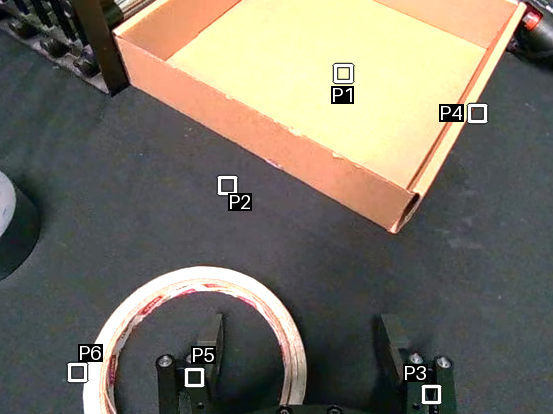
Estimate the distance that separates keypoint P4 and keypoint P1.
roughly 9.7cm
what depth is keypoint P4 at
roughly 26.3cm
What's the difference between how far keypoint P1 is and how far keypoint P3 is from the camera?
roughly 12.8cm
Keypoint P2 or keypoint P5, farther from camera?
keypoint P2
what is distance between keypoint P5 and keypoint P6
roughly 6.1cm
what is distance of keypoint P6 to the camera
roughly 17.2cm
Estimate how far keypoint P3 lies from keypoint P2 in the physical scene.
roughly 14.5cm
